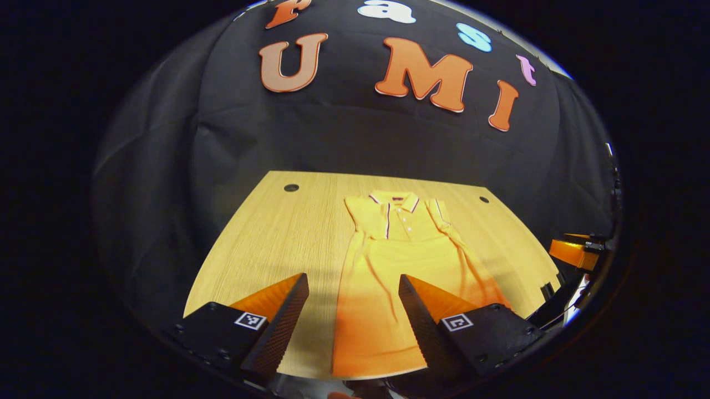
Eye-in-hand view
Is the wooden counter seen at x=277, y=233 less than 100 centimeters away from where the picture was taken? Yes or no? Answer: yes
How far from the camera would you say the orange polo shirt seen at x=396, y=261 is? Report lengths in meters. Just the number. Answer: 0.340
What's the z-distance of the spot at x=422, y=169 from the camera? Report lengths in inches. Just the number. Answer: 28.0
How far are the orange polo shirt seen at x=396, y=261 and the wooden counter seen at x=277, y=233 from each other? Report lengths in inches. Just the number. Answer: 11.5
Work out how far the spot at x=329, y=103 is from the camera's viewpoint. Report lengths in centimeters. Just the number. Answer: 52.7
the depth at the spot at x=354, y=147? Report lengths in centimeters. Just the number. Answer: 65.5
